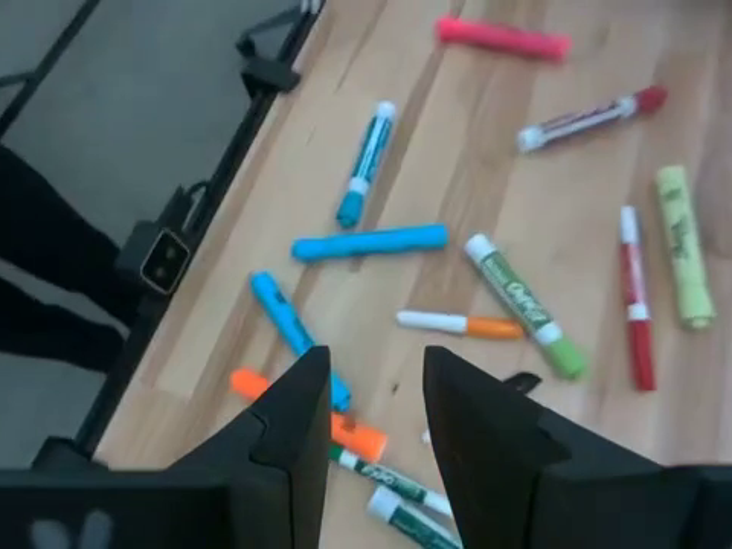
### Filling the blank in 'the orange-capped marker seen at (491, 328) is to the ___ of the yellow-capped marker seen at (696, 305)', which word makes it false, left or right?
right

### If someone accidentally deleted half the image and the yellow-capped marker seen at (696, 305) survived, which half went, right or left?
left

